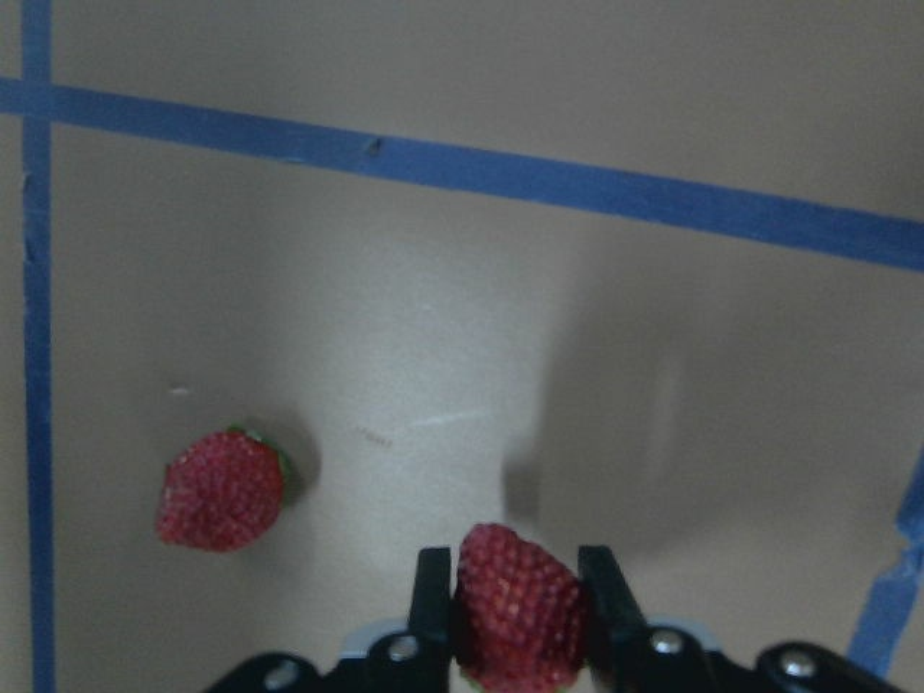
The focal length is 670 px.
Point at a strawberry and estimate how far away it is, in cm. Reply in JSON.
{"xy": [520, 598], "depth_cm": 13.0}
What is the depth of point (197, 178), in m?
0.174
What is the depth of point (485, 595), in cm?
13.2
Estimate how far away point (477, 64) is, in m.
0.150
